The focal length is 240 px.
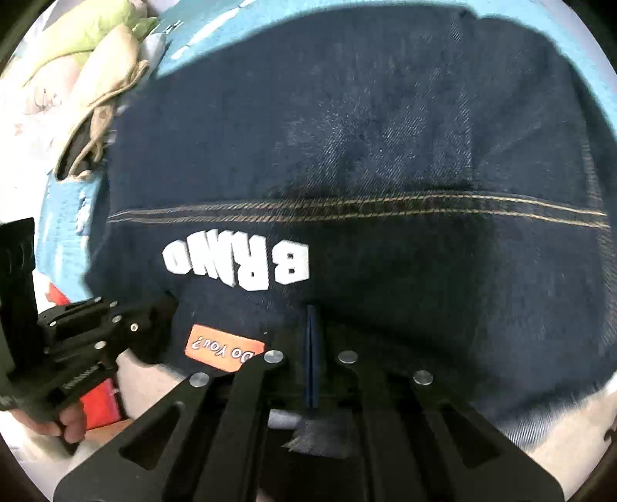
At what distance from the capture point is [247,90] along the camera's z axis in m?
0.127

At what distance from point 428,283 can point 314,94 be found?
0.385 feet

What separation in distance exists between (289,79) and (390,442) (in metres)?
0.173

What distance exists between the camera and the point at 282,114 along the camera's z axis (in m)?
0.120

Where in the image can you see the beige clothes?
(104, 100)

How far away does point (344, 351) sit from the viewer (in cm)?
8.2

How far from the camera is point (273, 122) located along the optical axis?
123 mm

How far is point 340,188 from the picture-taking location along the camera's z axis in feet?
0.369

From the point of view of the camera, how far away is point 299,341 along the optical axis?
9.1 cm

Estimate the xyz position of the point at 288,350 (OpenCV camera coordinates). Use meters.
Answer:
(-0.008, 0.037, 0.086)

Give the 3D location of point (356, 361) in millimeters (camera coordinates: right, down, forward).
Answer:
(17, 38, 77)

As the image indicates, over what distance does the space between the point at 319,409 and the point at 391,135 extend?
0.389 ft

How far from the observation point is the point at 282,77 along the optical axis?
0.119 metres

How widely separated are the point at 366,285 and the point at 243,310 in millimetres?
74

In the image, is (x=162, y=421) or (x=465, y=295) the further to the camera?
(x=465, y=295)

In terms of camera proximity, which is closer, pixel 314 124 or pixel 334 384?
pixel 334 384

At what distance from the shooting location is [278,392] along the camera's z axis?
6.9 centimetres

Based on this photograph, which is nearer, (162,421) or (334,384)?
(162,421)
